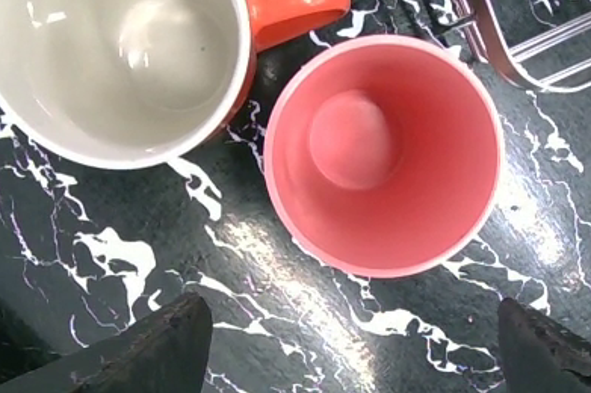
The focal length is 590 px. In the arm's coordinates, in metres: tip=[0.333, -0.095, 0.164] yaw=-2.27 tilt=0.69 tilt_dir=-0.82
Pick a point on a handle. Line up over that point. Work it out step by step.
Handle: at (289, 6)
Going straight down, the gripper lands at: (342, 264)
Offset right in the image ≈ -0.018 m
Offset up in the image ≈ 0.084 m
Image right, in the arm's axes = (cos(yaw), sin(yaw)) = (cos(-2.27), sin(-2.27)) = (-0.644, -0.765)
Image up, in the arm's axes = (-sin(yaw), cos(yaw)) = (0.765, -0.644)
Move = offset right × image right + offset up × image up = -0.018 × (-0.644, -0.765) + 0.084 × (0.765, -0.644) = (0.076, -0.040) m
Target = tip + move = (0.333, -0.095) + (0.076, -0.040) = (0.409, -0.135) m
Length of the move = √(0.076² + (-0.040)²) = 0.086 m
Lined up before the move (within 0.02 m)? 0.086 ≥ 0.02, so no
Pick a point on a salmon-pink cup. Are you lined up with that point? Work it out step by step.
Salmon-pink cup: at (383, 151)
Going straight down, the gripper lands at: (342, 264)
Offset right in the image ≈ 0.026 m
Offset up in the image ≈ 0.033 m
Image right, in the arm's axes = (cos(yaw), sin(yaw)) = (cos(-2.27), sin(-2.27)) = (-0.644, -0.765)
Image up, in the arm's axes = (-sin(yaw), cos(yaw)) = (0.765, -0.644)
Move = offset right × image right + offset up × image up = 0.026 × (-0.644, -0.765) + 0.033 × (0.765, -0.644) = (0.009, -0.041) m
Target = tip + move = (0.333, -0.095) + (0.009, -0.041) = (0.342, -0.136) m
Length of the move = √(0.009² + (-0.041)²) = 0.042 m
Lined up (within 0.02 m)? 0.042 ≥ 0.02, so no
